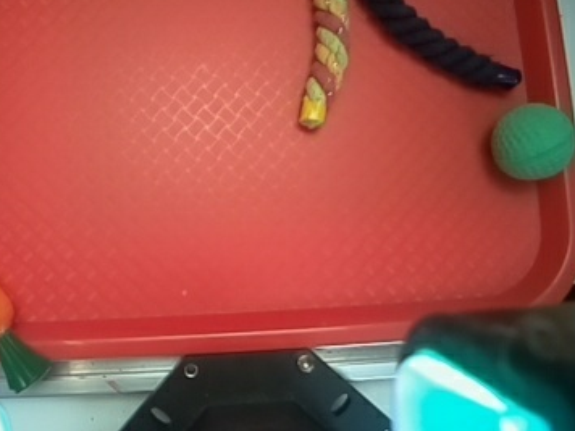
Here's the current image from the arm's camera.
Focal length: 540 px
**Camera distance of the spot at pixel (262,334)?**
28.1 cm.

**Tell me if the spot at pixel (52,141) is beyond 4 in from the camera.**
Yes.

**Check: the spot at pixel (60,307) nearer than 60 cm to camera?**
Yes.

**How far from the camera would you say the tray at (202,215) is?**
29.2 cm.

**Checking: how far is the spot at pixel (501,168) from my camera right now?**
31.0 cm.

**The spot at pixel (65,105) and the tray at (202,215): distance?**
9.8 cm.

